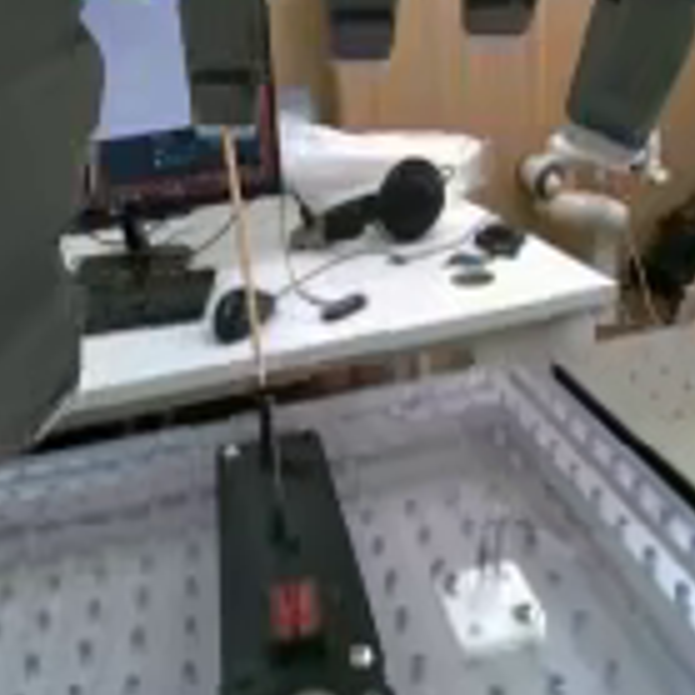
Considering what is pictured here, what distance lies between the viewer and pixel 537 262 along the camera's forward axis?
968 millimetres

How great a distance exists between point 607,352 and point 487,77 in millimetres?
2411

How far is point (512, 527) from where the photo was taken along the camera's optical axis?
37.0cm

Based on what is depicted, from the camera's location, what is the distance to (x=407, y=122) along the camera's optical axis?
273.3cm

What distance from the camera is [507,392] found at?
0.50 metres

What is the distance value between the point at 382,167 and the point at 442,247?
0.20 m

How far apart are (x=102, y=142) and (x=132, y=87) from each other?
0.08m

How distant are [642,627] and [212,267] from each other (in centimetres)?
83.3

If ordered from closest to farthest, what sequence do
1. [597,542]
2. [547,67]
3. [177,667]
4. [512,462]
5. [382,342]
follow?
1. [177,667]
2. [597,542]
3. [512,462]
4. [382,342]
5. [547,67]

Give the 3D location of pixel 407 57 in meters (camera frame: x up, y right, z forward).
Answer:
(0.867, 0.237, 2.673)

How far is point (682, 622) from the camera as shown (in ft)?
1.00

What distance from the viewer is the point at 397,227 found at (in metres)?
1.10

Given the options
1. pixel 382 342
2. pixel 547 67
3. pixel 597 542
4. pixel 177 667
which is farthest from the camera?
pixel 547 67

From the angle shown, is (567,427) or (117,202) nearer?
(567,427)

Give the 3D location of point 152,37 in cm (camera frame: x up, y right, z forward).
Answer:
(37.2, -31.1, 105.4)

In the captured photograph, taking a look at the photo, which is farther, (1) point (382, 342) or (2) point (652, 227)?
(2) point (652, 227)

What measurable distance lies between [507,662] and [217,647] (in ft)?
0.42

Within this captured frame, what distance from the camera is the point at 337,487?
0.42m

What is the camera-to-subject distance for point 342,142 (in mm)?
1194

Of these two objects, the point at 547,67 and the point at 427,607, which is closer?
the point at 427,607

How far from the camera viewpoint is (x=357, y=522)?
0.39m

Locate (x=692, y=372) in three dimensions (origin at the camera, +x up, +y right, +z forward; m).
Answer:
(-0.013, 0.244, 0.497)

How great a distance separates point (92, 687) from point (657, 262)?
122.34 inches
